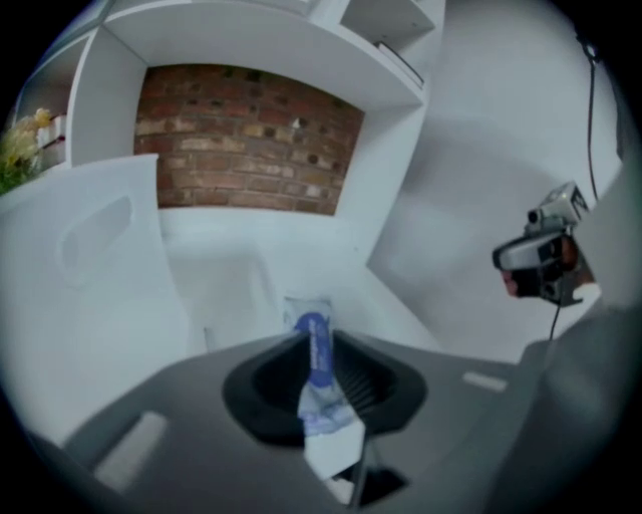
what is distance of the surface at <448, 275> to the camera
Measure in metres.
Estimated at 0.497 m.
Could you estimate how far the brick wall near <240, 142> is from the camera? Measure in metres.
I'd say 0.372 m.
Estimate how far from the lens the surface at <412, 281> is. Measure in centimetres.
It's about 64.5 cm away.
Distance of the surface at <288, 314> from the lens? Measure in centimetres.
Around 26.5 cm.
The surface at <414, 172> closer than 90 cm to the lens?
Yes
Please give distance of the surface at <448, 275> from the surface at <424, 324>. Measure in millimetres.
Somewhere around 253 mm.
